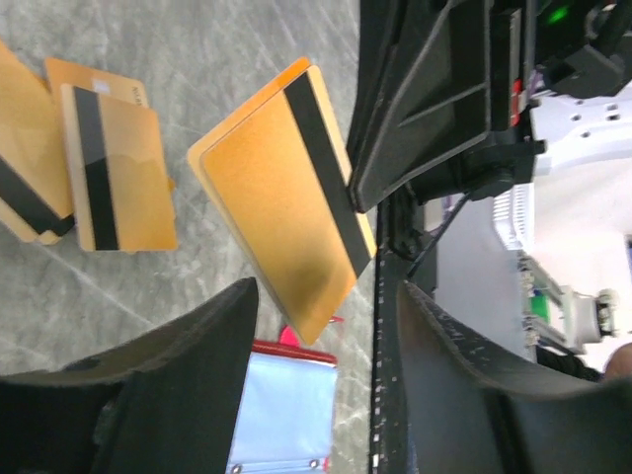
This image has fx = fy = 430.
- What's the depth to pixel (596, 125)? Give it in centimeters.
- 36.3 cm from the camera.
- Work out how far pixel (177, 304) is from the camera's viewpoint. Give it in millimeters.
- Depth: 255 mm.
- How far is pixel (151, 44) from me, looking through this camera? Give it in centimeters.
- About 27.4 cm from the camera.
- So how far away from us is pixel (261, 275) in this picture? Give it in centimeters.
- That's 13.1 cm.
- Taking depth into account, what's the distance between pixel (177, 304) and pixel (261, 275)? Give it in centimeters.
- Straight line: 14.3 cm.
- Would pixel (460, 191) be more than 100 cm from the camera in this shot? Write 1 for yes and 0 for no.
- 0
